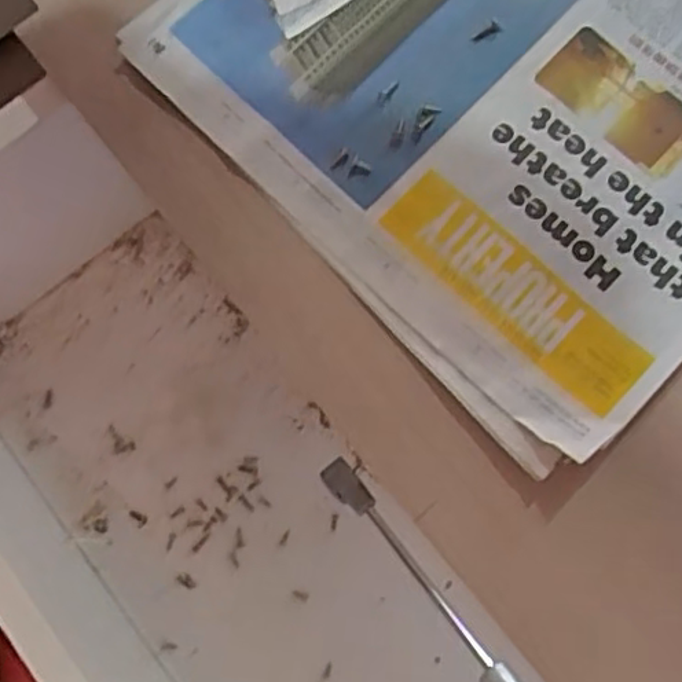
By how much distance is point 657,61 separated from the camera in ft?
1.276

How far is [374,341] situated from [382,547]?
205 mm

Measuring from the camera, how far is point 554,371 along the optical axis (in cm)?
36.4

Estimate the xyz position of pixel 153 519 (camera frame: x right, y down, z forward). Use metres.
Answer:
(-0.124, 0.118, 0.559)

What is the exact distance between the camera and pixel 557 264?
14.77 inches

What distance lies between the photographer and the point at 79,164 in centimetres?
50.5

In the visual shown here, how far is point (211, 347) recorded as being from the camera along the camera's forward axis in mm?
574

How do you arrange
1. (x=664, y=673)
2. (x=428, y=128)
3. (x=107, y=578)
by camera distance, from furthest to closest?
(x=107, y=578), (x=428, y=128), (x=664, y=673)

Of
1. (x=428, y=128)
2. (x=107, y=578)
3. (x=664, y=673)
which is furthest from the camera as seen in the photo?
(x=107, y=578)

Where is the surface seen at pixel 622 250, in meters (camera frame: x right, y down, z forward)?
(0.134, -0.043, 0.374)

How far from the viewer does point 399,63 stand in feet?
1.312

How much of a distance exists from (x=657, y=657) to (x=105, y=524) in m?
0.360

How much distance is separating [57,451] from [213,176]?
0.877ft

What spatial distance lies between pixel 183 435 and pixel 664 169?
357 mm

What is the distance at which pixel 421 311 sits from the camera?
37.8cm

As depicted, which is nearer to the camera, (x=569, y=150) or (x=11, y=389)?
(x=569, y=150)

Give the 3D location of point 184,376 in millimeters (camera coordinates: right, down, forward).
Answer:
(-108, 23, 573)

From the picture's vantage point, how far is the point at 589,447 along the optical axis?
1.130ft

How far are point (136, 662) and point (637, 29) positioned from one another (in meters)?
0.484

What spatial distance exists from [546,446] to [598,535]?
4.7cm

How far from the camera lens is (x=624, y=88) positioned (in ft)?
1.273

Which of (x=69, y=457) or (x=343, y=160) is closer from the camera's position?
(x=343, y=160)

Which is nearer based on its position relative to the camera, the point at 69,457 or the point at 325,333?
the point at 325,333
